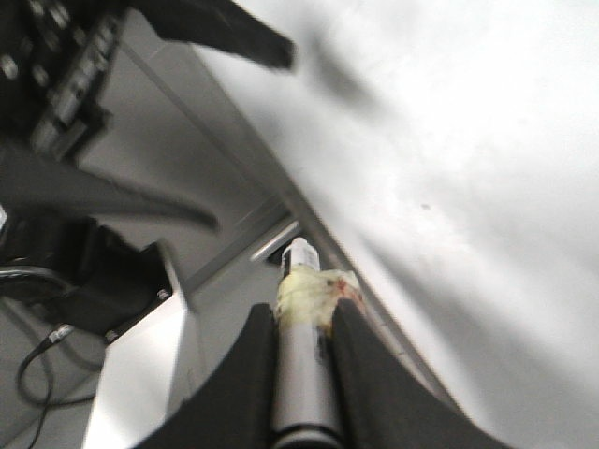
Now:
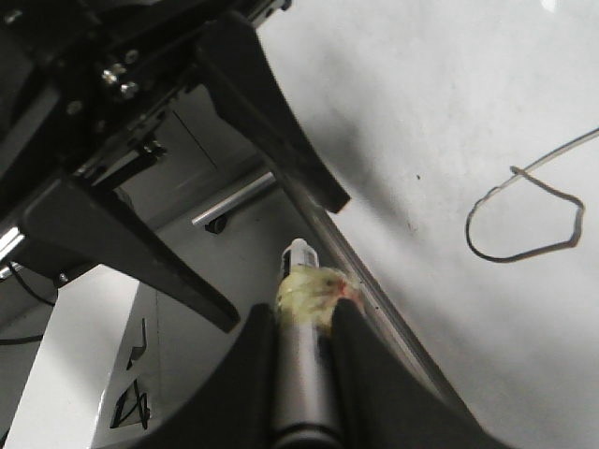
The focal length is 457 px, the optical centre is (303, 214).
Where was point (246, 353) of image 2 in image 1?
on the gripper
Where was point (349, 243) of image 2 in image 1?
[369, 282]
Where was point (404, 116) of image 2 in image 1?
[403, 142]
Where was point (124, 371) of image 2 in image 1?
hidden
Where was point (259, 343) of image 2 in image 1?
on the gripper
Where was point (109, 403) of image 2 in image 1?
out of view
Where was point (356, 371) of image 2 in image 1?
on the gripper
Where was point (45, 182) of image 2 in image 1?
moved
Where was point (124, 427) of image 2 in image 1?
out of view
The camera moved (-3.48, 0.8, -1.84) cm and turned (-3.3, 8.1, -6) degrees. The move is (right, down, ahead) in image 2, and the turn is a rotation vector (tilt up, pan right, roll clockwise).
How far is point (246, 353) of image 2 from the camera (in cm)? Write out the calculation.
In image 1: it moves with the camera, so can't triangulate
Estimated depth ≈ 8.9 cm
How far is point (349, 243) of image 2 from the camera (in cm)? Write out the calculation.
In image 1: (369, 282)
Lens distortion: small
Without the rotation = (369, 282) rotated by (3.3, -8.1, 6) degrees = (298, 258)
Disparity in x = 298 - 349 = -51 px
Pixels from centre = 298 - 303 = -5 px
Depth = (focal length · move right - pixels from centre · move ahead) / disparity = (457 · (-3.48) - (-5) · (-1.84)) / (-51) = (-1590.36 - 9.2) / (-51) = -1599.56 / (-51) = 31.4 cm
